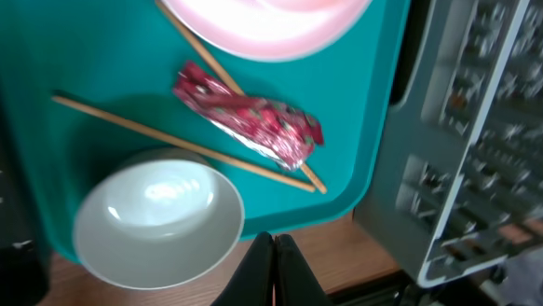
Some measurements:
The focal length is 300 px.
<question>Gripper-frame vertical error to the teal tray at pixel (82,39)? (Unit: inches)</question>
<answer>up by 1.7 in</answer>
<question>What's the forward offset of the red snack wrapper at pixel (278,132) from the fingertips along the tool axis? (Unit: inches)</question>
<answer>6.3 in</answer>
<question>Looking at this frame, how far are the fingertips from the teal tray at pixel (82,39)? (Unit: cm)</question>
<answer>19.1 cm</answer>
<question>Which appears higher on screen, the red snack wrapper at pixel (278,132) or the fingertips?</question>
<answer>the red snack wrapper at pixel (278,132)</answer>
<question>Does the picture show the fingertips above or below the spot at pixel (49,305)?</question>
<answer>above</answer>
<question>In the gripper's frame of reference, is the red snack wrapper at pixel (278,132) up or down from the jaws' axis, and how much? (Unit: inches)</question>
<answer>down by 1.3 in</answer>
